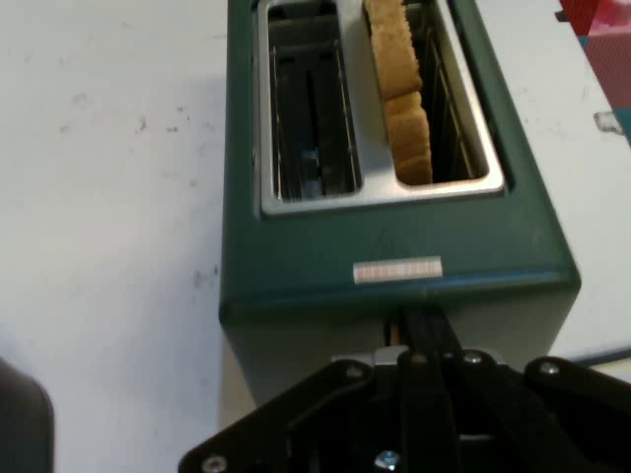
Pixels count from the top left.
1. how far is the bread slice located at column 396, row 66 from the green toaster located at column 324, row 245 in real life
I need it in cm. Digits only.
7.3
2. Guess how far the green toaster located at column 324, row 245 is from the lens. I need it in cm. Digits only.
22.1
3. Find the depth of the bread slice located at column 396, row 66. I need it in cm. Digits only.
22.4
